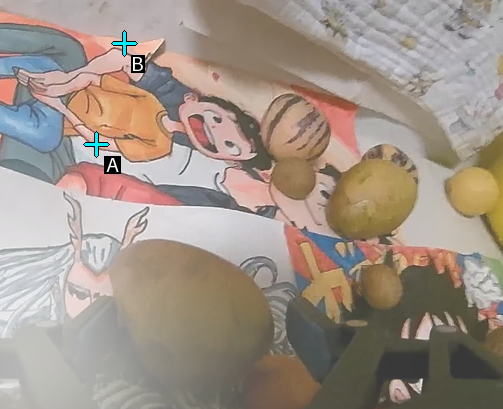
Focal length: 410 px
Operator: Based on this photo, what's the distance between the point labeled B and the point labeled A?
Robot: Approx. 11.4 centimeters.
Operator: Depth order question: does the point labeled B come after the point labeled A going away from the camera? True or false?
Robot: True.
